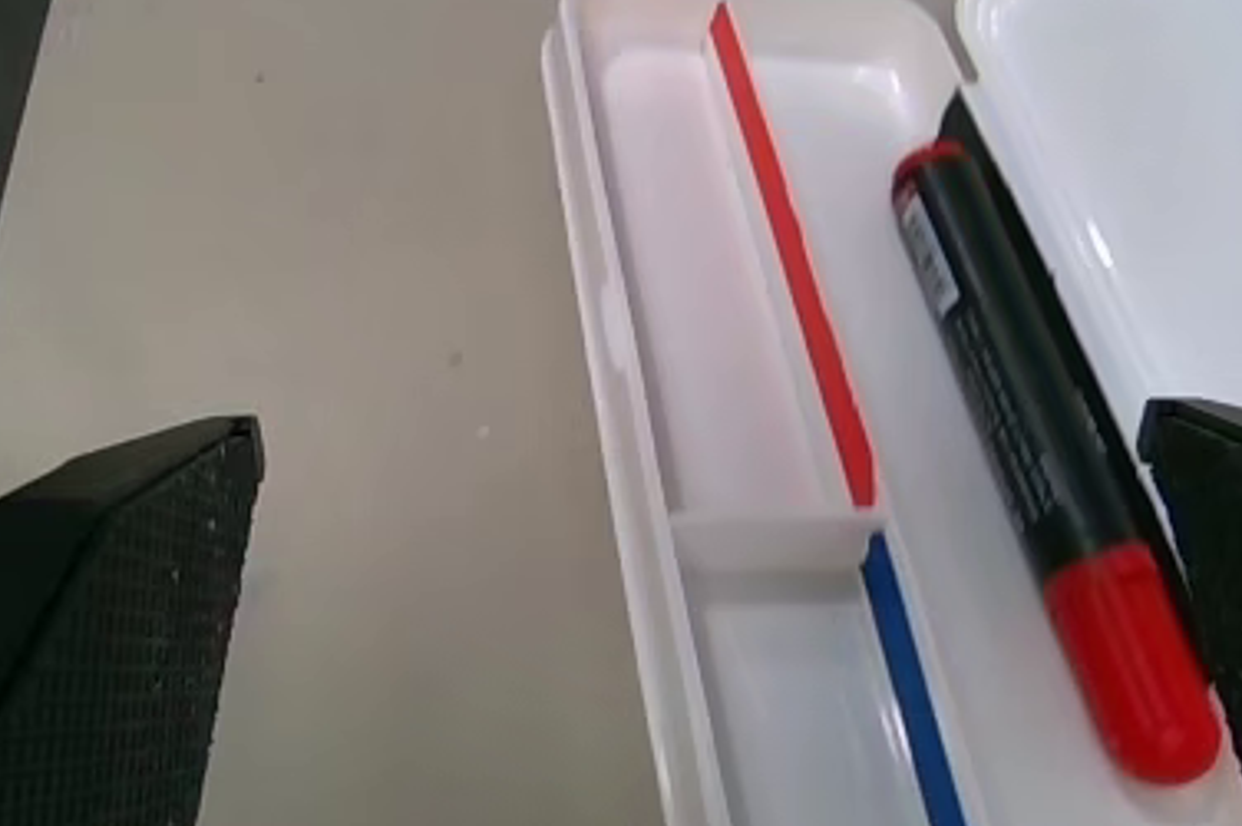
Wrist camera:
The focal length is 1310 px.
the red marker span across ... 1.8 cm
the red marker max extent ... 12.7 cm
